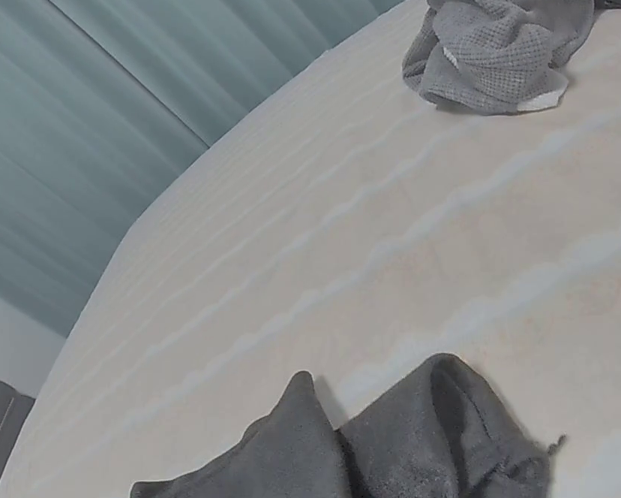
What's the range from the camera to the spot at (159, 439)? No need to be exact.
25cm

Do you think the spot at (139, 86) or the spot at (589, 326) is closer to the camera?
The spot at (589, 326)

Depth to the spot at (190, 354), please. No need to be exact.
30cm

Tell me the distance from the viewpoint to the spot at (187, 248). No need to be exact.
53cm

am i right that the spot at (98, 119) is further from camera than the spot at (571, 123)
Yep

